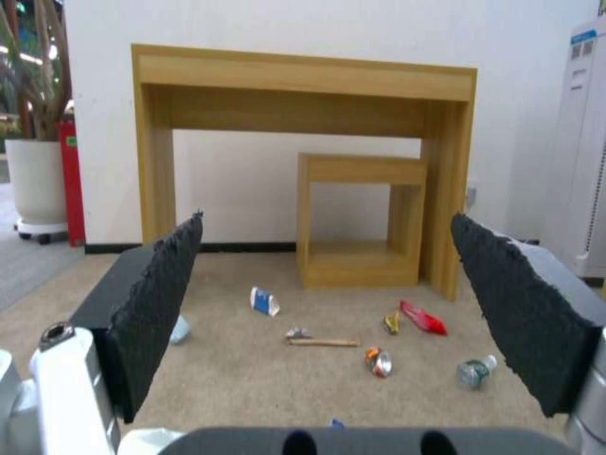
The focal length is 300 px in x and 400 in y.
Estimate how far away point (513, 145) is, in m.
1.989
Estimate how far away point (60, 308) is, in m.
1.210
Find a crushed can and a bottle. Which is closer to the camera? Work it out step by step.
Crushed can: pixel (264, 302), depth ≈ 122.2 cm
Bottle: pixel (472, 371), depth ≈ 88.3 cm
Compare the depths: 88.3 < 122.2
Answer: bottle
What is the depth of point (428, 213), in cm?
154.6
